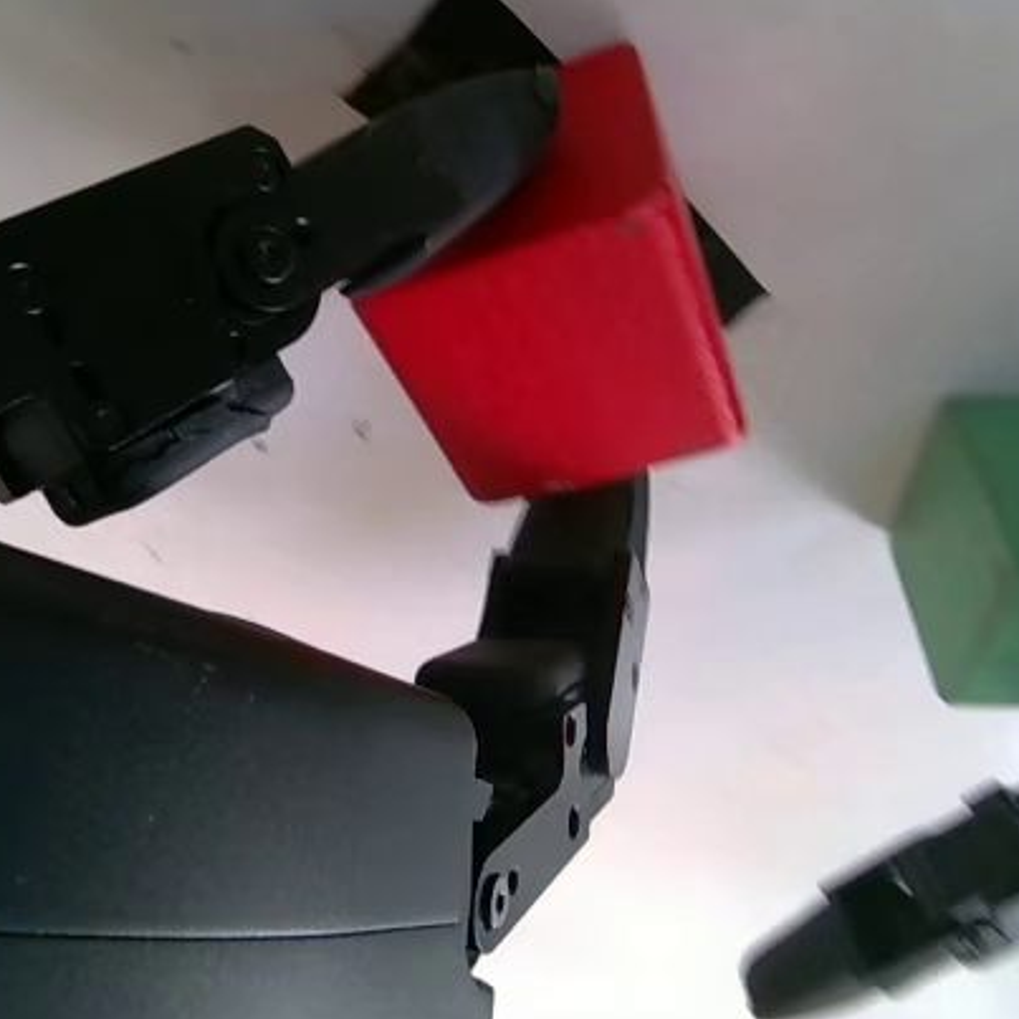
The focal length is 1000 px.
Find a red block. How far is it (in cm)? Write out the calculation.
Pixel: (560, 360)
Edges: (375, 339), (693, 238)
Apparent size = √((693 − 375)² + (339 − 238)²) = 334 px
Real size ≈ 4.6 cm
Distance = focal length × real size ÷ apparent size = 1000 × 4.6 ÷ 334 = 13.8 cm
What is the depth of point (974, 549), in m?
0.185
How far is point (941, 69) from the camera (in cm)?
15.7
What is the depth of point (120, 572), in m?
0.271
